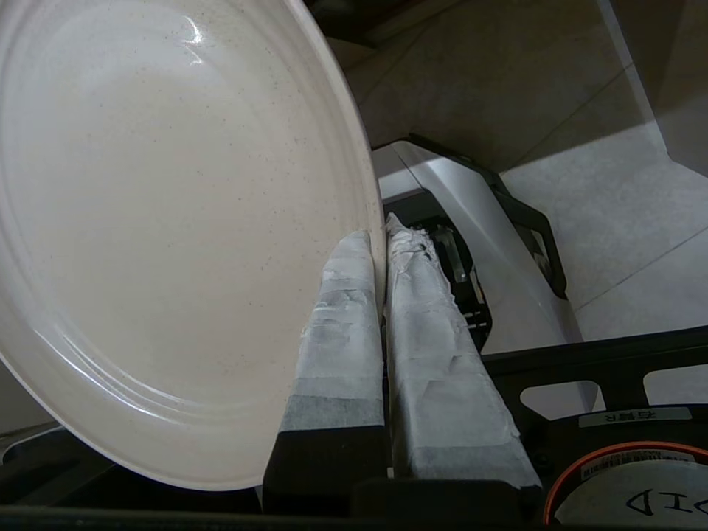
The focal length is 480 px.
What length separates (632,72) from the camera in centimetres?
84.3

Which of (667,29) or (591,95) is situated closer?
(667,29)

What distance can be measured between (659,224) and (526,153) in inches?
11.17

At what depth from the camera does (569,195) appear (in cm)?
95.9

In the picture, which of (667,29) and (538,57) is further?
(538,57)

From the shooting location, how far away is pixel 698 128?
0.616 m

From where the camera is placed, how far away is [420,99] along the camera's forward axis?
984mm

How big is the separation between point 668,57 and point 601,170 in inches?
12.81

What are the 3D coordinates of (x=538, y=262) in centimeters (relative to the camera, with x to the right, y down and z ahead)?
(31.7, -0.4, 83.0)

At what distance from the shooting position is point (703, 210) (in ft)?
2.916

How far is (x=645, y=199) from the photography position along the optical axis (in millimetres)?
914

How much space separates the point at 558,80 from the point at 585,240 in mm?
321

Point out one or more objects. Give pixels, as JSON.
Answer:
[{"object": "cream-white dish", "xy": [147, 222]}]

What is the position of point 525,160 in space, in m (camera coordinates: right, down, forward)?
(0.342, -0.210, 0.960)

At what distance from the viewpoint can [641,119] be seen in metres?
0.867

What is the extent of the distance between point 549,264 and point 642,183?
0.265 meters

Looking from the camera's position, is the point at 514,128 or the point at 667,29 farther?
the point at 514,128

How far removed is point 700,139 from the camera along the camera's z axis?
2.054ft
